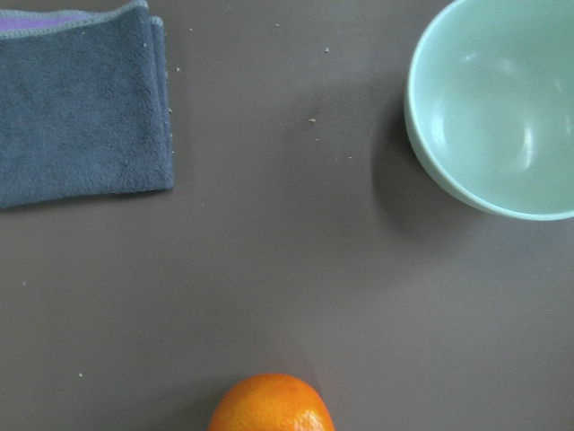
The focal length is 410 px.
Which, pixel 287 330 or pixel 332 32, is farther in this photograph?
pixel 332 32

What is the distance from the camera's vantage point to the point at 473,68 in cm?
26.6

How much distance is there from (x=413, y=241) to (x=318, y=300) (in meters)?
0.073

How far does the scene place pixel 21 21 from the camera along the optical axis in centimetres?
27.5

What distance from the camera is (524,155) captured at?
0.267 metres

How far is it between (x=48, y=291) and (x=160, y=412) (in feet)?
0.345

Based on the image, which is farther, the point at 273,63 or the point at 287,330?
the point at 273,63

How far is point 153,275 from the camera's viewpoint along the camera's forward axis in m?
0.267

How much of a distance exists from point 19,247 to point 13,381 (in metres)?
0.084

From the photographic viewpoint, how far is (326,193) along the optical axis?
275 mm

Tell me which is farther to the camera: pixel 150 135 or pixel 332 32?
pixel 332 32

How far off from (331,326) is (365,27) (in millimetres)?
205

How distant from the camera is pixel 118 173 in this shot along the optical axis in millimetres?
261

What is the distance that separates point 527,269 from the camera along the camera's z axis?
271 mm

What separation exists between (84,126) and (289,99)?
0.134 metres

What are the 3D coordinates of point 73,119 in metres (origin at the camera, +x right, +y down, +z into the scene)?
(-0.138, -0.061, 0.267)

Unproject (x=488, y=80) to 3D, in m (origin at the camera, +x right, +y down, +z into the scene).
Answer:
(0.130, -0.087, 0.270)

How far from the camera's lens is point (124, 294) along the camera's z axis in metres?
0.266

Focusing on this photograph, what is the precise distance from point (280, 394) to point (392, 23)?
0.250 metres

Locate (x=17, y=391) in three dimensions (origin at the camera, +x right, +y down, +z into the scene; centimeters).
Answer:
(-16.9, 11.1, 25.8)

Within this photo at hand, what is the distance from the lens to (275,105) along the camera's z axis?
0.281 metres
